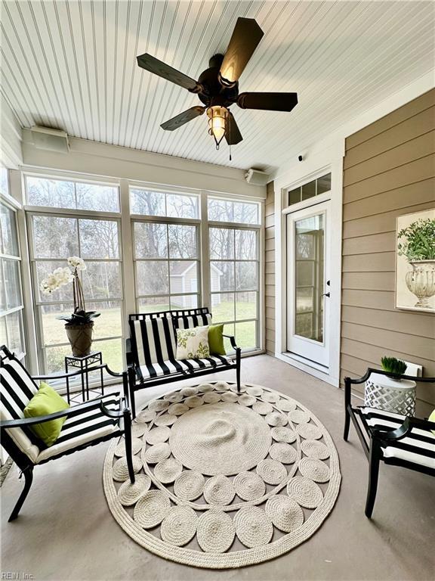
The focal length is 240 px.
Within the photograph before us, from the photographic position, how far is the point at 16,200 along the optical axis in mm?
2527

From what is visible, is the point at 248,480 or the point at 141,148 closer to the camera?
the point at 248,480

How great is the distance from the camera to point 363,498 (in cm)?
147

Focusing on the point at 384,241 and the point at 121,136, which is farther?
the point at 121,136

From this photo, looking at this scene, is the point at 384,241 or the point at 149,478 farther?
the point at 384,241

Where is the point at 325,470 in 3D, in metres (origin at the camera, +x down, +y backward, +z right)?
(1.27, -1.67, 0.76)

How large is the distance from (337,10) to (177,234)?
256 centimetres

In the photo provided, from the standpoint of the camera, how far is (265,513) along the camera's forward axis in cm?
138

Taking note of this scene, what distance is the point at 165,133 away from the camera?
2.69 meters

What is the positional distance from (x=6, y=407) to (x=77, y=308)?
1370mm

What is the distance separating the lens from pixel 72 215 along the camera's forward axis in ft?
9.38

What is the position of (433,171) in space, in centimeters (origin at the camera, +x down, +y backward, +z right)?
(-99, -197, 180)

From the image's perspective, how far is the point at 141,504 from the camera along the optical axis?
4.74 ft

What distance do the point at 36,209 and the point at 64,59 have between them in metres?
1.55

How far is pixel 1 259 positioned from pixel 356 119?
3782 mm

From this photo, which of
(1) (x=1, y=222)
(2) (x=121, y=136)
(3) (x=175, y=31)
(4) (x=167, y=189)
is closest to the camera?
(3) (x=175, y=31)

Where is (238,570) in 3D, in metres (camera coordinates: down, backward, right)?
(1.34, -1.14, 0.10)

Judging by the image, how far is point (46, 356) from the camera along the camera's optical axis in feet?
9.32

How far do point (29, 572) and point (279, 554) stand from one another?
1.22m

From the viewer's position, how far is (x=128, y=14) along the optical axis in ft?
4.71

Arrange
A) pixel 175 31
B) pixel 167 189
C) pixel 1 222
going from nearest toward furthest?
pixel 175 31 → pixel 1 222 → pixel 167 189

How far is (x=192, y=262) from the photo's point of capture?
3.57m

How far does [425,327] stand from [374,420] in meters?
1.04
